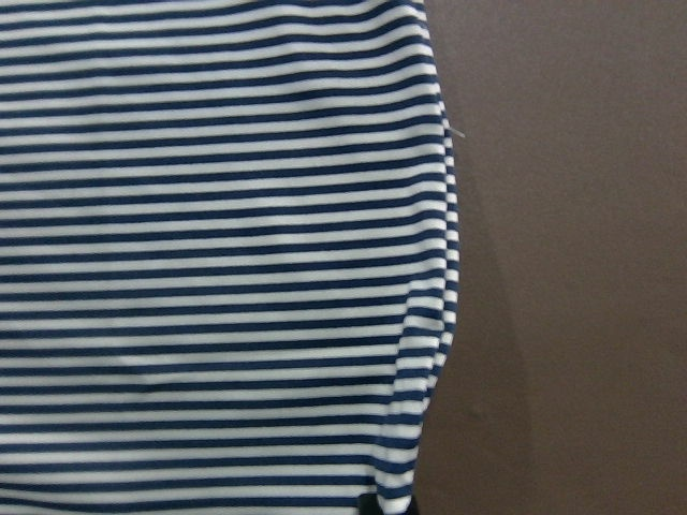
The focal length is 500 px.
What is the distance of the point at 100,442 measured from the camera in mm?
163

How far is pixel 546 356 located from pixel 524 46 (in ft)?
0.357

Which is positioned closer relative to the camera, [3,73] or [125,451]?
[125,451]

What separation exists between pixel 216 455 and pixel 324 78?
0.132 m

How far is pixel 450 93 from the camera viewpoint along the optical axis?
17.5 centimetres

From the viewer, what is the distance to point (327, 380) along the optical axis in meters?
0.160

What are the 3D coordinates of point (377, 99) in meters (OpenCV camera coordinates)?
(0.011, -0.054, 0.172)

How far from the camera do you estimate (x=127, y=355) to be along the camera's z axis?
0.552ft

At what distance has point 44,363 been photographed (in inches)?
6.72

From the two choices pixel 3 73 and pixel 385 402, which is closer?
pixel 385 402

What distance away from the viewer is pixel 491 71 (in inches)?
6.89

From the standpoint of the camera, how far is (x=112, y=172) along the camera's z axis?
17.9 centimetres

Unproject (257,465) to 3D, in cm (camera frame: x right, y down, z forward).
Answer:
(-2.8, 6.6, 15.6)

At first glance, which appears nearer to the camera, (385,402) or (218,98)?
(385,402)

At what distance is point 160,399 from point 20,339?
5.6cm

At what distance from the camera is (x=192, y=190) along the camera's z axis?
0.575ft

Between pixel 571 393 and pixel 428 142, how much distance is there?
98 millimetres

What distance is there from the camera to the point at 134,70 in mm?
184

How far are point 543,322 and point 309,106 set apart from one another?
0.110 metres

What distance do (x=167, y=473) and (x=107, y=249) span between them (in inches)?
3.10

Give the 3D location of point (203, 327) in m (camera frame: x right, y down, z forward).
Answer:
(-0.048, 0.024, 0.168)
